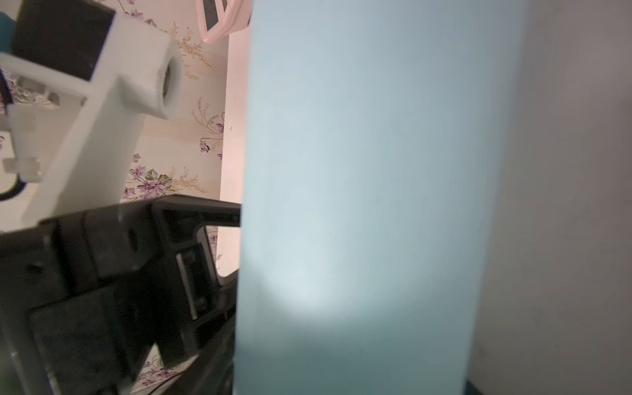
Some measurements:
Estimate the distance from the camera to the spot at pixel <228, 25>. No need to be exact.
26 cm or so.
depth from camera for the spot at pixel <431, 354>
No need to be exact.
Close to 6 cm.
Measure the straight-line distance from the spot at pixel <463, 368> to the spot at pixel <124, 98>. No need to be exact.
The distance is about 15 cm.
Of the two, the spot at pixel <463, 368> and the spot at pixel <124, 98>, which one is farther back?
My answer is the spot at pixel <124, 98>.
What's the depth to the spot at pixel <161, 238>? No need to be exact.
Estimated at 9 cm.
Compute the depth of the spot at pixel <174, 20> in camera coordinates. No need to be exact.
38 cm or so.
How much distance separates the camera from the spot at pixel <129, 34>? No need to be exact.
Roughly 9 cm.
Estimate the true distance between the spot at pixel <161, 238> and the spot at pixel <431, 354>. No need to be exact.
roughly 10 cm
